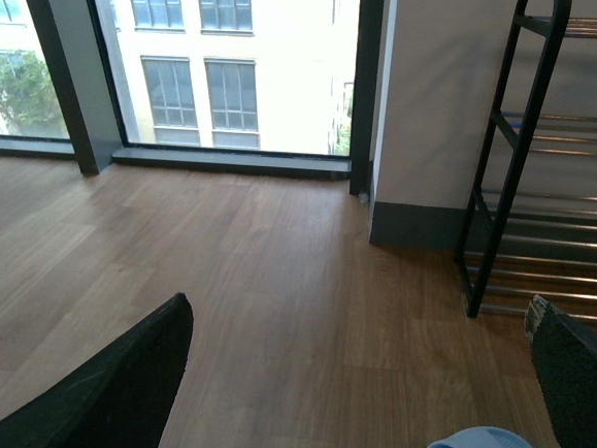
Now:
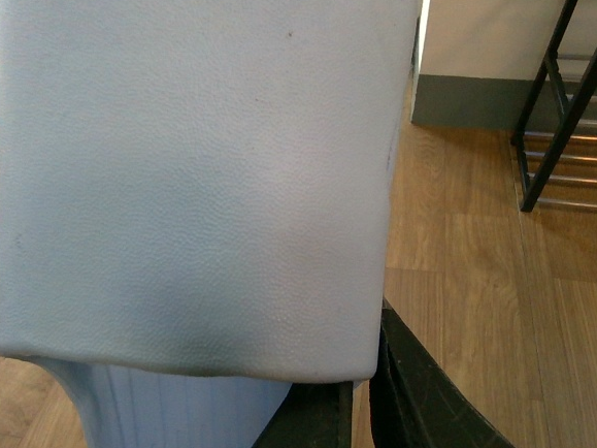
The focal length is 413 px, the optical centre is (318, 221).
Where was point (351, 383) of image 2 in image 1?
on the gripper
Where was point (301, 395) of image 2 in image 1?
on the gripper
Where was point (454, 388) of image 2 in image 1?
on the gripper
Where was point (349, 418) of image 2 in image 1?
on the gripper
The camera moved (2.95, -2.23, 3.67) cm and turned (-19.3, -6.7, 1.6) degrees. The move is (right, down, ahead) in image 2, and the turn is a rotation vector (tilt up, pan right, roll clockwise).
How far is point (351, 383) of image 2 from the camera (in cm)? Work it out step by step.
In image 1: it moves with the camera, so can't triangulate
Depth ≈ 6.8 cm
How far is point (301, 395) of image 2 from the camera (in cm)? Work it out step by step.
In image 1: it moves with the camera, so can't triangulate
Depth ≈ 6.4 cm
